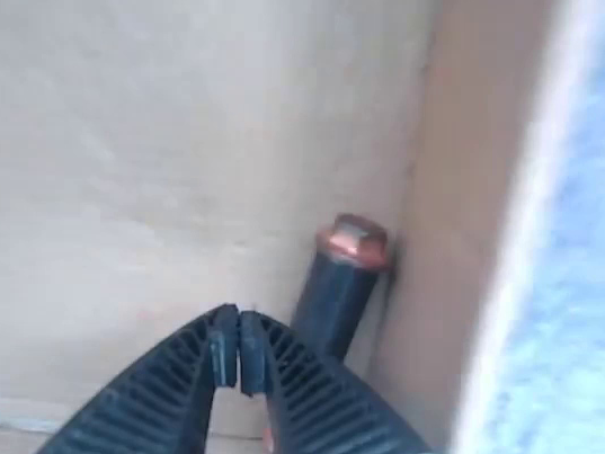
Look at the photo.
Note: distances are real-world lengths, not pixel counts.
The estimated distance from pixel (593, 346) to pixel (558, 414) is 2.5 centimeters.
The estimated distance from pixel (328, 215) to pixel (255, 58) is 4.8 centimeters.
Pixel (192, 311) appears at a camera distance of 15.8 centimeters.
Pixel (255, 58) appears at a camera distance of 13.9 centimeters.
The camera is separated from pixel (5, 302) by 16.2 centimeters.
